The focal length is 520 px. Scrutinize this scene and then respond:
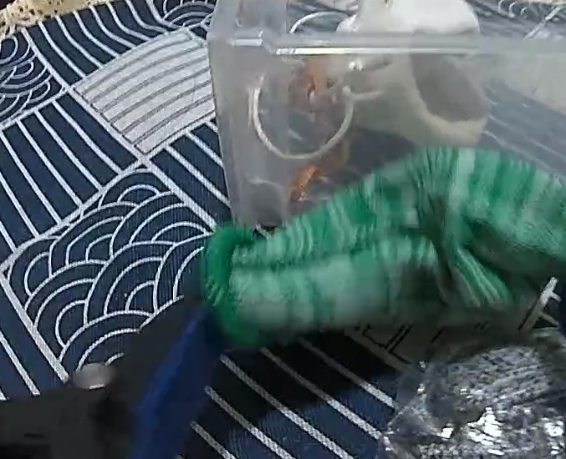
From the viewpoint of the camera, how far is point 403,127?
0.139 metres

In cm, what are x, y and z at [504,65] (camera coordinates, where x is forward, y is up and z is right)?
(11.9, 4.2, 5.6)

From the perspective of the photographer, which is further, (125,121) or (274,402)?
(125,121)

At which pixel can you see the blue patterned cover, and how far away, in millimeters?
(64,201), 186 millimeters

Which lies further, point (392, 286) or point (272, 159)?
point (272, 159)

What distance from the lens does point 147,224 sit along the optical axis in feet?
0.585

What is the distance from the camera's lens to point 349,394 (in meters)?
0.139

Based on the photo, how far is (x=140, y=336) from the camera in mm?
94

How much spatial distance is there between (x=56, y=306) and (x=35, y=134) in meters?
0.092

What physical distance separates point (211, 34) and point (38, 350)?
111 mm

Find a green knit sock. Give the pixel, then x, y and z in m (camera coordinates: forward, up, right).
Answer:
[399, 251], at (0.104, -0.005, 0.024)

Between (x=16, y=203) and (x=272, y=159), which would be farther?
(x=16, y=203)

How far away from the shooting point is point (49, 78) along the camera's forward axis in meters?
0.239

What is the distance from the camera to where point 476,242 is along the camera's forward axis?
0.322 ft

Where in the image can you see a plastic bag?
(499,443)

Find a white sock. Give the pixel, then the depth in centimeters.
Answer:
(415, 9), 15.3 centimeters

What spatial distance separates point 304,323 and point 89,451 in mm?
55

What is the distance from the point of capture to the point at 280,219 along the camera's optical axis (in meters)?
0.172

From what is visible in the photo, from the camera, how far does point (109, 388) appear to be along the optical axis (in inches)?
3.20

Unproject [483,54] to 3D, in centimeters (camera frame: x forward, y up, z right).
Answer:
(11.6, 4.3, 4.9)

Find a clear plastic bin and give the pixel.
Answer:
[482,68]

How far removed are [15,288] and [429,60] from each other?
0.500 feet
